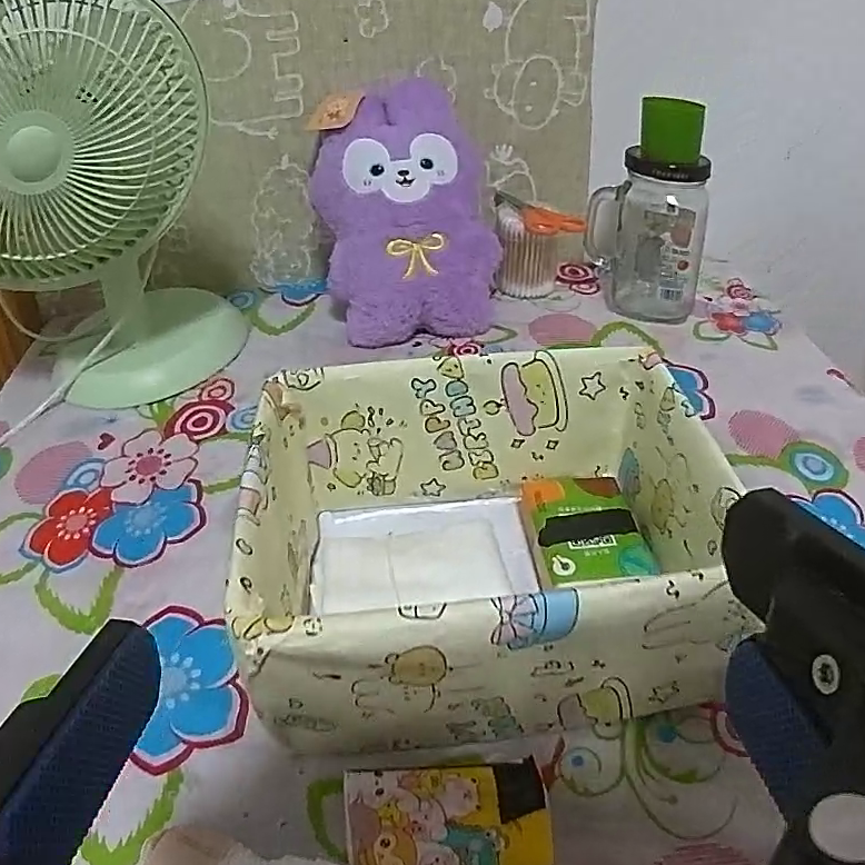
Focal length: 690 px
<question>To reach the purple plush toy, which vertical direction in the picture must the yellow cartoon-print fabric box located at (377, 434) travel?</question>
<answer>up</answer>
<question>Is the purple plush toy a place that the yellow cartoon-print fabric box located at (377, 434) reaches by moving closer to the camera or farther from the camera?</question>
<answer>farther</answer>
<question>Is the width of the purple plush toy larger than 10 inches?</question>
<answer>no</answer>
